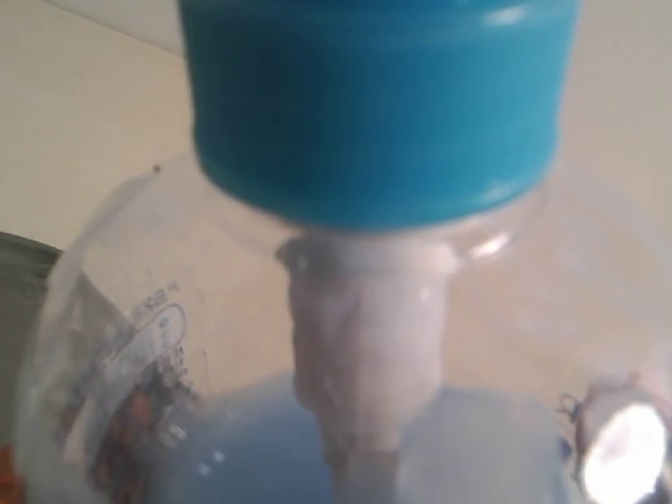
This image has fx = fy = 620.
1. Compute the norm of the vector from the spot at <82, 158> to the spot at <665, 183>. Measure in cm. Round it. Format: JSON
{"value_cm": 39}
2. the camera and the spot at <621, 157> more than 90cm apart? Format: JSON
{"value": false}
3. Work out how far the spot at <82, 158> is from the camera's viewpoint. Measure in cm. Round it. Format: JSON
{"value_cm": 38}
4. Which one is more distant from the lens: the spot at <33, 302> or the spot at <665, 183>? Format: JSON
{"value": "spot at <665, 183>"}
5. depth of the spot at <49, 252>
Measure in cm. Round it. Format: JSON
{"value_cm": 31}
